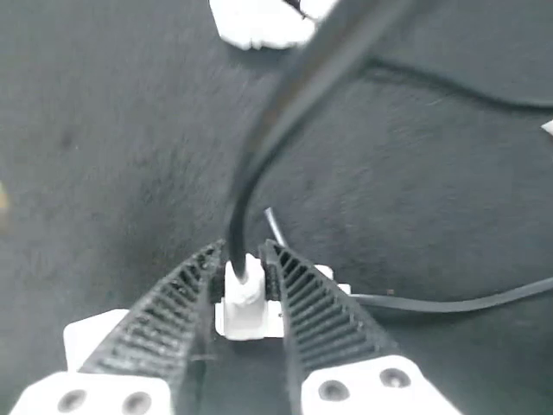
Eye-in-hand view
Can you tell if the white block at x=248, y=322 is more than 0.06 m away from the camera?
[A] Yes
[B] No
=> A
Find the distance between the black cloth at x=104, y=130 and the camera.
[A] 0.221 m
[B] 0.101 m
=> A
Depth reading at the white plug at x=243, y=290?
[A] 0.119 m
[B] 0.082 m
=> A
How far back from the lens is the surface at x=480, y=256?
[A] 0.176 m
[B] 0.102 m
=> A
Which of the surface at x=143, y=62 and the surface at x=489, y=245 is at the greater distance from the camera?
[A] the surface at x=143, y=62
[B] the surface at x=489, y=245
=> A
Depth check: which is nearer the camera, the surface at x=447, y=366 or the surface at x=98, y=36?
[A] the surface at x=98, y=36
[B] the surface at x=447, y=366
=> B
